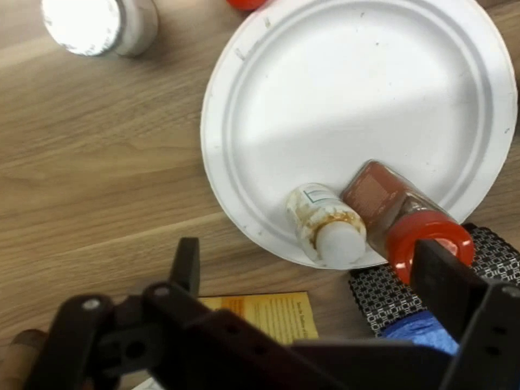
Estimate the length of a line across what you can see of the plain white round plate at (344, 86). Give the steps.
Real size: about 21.9 cm
Edge pixels: (200, 134), (513, 134)
Size in pixels = 513 - 200 = 313 px
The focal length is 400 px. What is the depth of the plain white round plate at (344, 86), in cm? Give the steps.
Depth = focal length * real size / size in pixels = 400 * 21.9 / 313 = 28.0 cm
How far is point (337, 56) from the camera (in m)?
0.278
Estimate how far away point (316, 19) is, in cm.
26.3
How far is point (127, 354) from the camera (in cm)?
11.2
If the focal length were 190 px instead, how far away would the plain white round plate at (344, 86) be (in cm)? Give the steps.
Depth = focal length * real size / size in pixels = 190 * 21.9 / 313 = 13.3 cm
